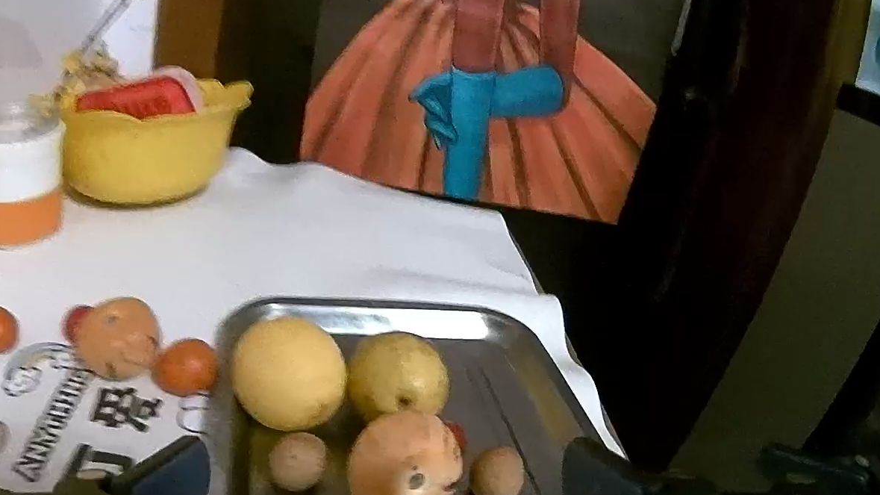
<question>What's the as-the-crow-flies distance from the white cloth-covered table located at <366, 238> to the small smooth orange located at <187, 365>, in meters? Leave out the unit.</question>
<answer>0.258</answer>
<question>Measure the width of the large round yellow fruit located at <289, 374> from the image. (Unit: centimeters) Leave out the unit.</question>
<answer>5.9</answer>
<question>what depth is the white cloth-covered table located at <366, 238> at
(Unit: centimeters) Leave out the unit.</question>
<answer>49.8</answer>
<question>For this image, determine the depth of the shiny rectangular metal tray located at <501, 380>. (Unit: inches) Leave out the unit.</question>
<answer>13.4</answer>
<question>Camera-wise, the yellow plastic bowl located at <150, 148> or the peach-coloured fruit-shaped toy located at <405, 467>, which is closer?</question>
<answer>peach-coloured fruit-shaped toy</answer>
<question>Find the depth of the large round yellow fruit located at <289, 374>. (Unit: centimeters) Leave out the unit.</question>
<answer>25.3</answer>
